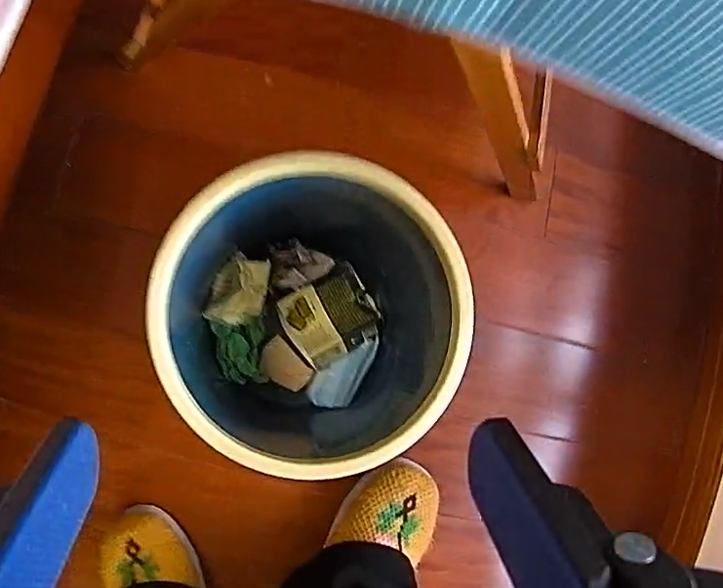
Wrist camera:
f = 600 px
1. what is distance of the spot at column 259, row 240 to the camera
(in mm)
585 mm.
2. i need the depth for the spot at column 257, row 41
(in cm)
68.4 cm.
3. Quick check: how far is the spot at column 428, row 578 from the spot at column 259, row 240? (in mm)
462 mm.
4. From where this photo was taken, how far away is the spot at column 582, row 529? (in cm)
8.2 cm.
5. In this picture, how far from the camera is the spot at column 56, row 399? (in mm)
623 mm.
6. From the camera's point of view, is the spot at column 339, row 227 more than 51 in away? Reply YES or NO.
NO.
